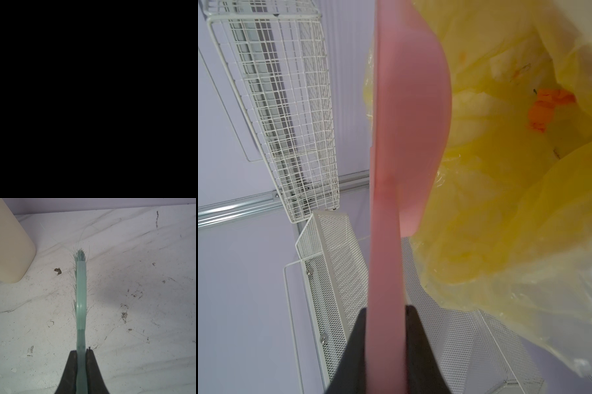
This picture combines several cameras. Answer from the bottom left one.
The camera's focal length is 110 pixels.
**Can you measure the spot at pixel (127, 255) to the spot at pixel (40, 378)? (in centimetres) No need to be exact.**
I'd say 42 centimetres.

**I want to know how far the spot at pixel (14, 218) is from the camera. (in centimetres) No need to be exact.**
I'd estimate 29 centimetres.

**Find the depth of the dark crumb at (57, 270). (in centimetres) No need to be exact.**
Estimated at 37 centimetres.

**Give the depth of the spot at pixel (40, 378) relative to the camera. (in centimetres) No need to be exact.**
28 centimetres from the camera.

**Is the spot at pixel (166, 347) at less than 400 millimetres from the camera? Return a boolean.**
true

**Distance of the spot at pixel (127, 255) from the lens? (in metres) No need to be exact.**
About 0.37 metres from the camera.

